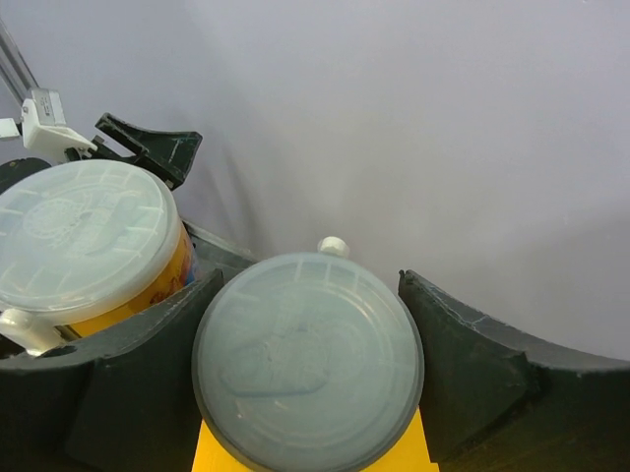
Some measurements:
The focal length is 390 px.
Measured against the claw, the white lid near (x=84, y=223) lies left.
Seen from the camera, the white lid near (x=84, y=223) lies at a depth of 13.0 centimetres.
